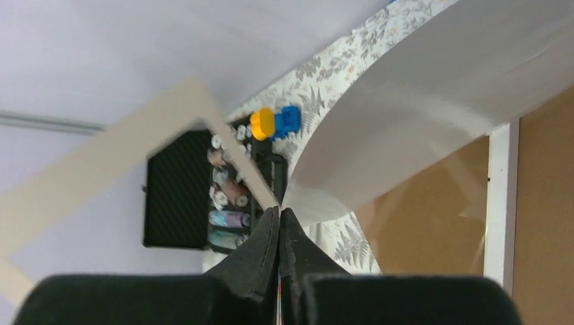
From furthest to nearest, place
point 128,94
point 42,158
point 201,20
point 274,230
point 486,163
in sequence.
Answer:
point 42,158
point 128,94
point 201,20
point 486,163
point 274,230

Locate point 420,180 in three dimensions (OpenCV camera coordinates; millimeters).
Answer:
(188, 26, 481)

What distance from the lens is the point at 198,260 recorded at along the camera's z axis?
3.573ft

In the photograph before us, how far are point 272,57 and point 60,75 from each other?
0.45 m

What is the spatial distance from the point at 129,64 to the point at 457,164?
625 millimetres

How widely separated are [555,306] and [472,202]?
132 mm

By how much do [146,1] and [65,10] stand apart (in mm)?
130

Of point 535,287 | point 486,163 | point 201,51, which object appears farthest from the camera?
point 201,51

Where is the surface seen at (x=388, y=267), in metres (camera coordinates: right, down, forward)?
(0.153, 0.159, 0.511)

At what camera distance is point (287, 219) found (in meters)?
0.12

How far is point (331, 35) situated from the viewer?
2.106 ft

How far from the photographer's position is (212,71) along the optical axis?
0.74 metres

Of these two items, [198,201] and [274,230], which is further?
[198,201]

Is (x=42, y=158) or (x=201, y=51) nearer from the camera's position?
(x=201, y=51)

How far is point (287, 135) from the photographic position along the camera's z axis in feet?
2.43

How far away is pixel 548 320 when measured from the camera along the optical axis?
35.1 centimetres

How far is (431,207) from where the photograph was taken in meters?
0.47

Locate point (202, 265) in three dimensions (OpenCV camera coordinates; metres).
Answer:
(-0.270, 0.330, 1.074)

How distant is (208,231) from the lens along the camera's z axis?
89.3 cm

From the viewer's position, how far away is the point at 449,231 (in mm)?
441

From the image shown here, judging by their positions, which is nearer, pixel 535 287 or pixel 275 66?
pixel 535 287

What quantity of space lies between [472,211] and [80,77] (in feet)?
2.54

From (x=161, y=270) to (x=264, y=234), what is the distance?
1.03 metres
